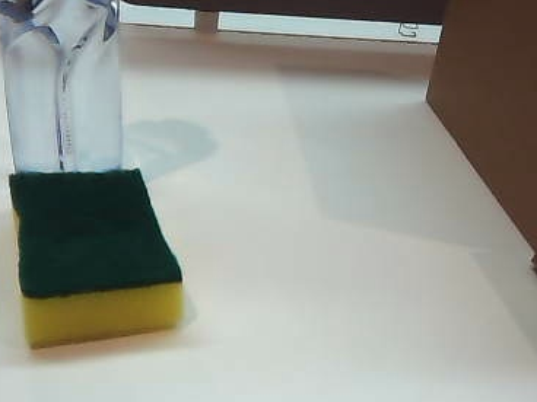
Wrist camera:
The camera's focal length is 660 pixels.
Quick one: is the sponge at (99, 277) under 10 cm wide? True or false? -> True
